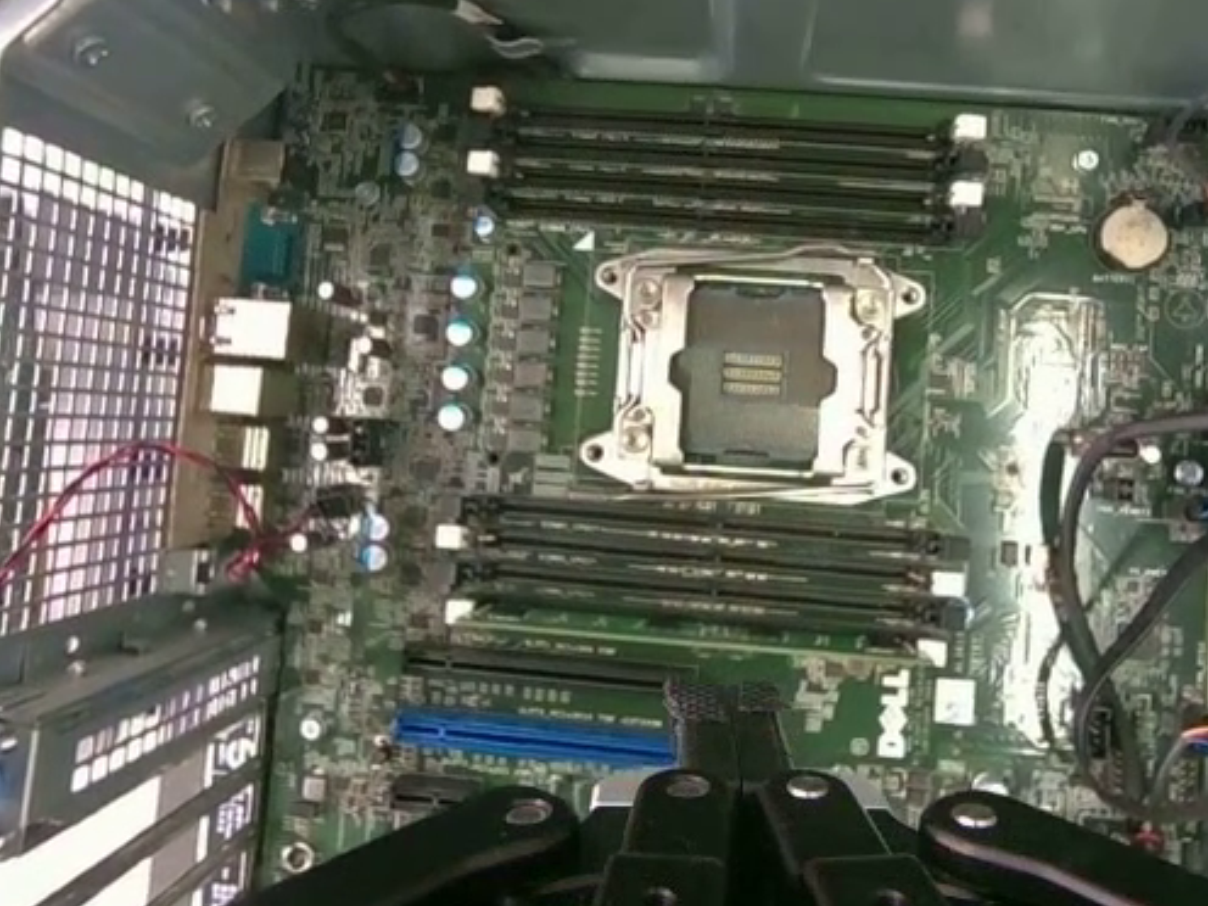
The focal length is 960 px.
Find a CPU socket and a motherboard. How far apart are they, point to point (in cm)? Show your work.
CPU socket: at (756, 359), depth ≈ 29.9 cm
Motherboard: at (658, 386), depth ≈ 29.6 cm
Gap in the image plane ≈ 3.1 cm
Depth gap = 29.9 − 29.6 = 0.3 cm
Distance = √(gap in the image plane² + depth gap²) = √(3.1² + 0.3²) = 3.1 cm
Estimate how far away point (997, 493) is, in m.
0.294
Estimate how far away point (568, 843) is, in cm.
9.9
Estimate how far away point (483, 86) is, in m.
0.312
